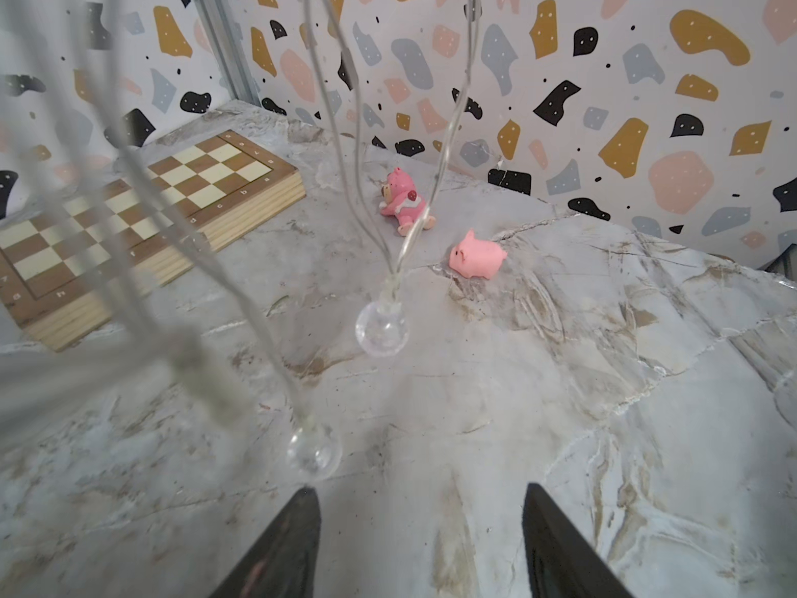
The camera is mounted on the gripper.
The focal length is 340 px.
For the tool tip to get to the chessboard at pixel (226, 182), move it 190 millimeters to the left, 40 millimeters up and 286 millimeters forward.
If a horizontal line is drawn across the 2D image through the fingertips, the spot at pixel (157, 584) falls below it.
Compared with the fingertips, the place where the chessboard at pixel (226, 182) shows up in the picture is higher.
